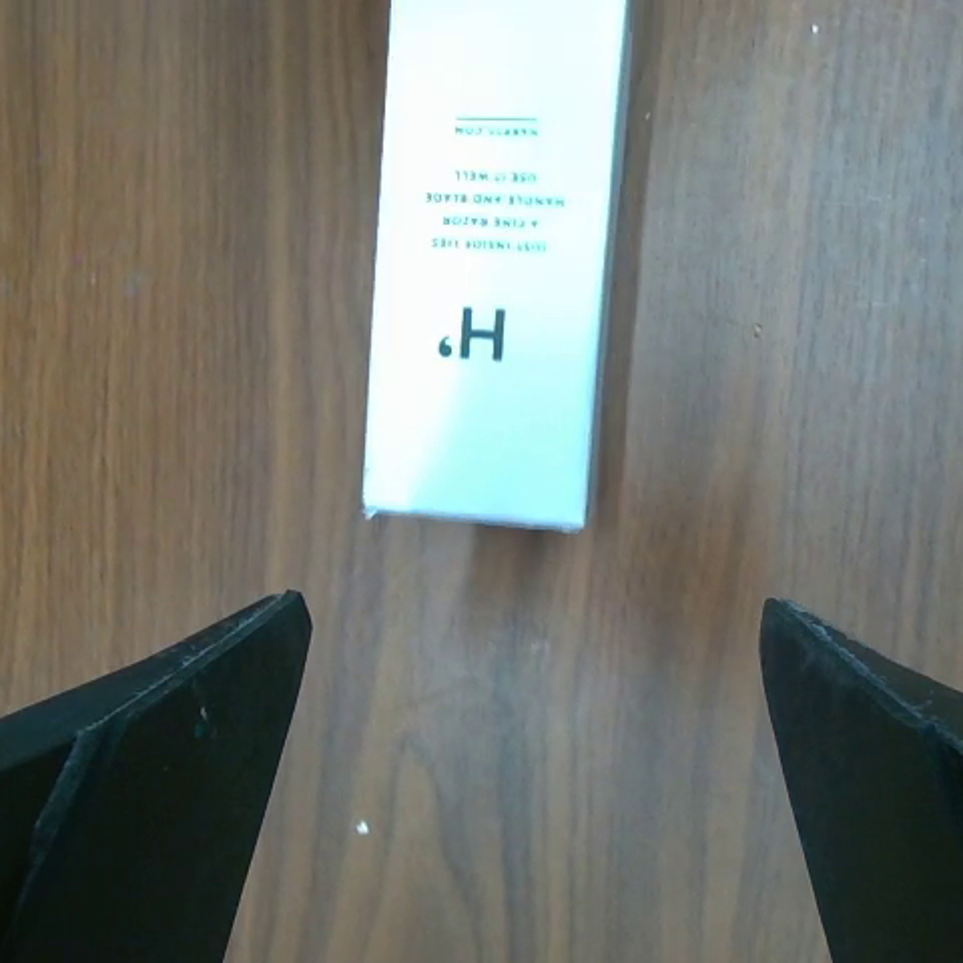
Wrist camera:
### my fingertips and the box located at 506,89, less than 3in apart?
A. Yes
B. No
B

